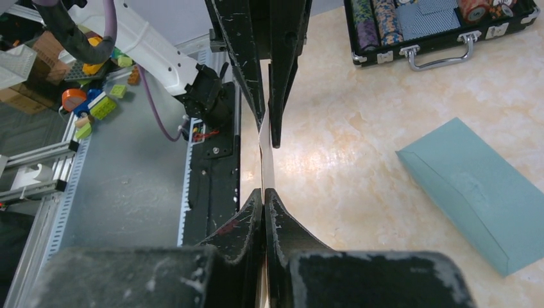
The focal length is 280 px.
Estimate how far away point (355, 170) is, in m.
0.487
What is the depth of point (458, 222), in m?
0.400
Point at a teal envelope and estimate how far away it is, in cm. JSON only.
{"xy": [477, 193], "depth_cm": 40.6}
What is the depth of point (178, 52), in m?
0.480
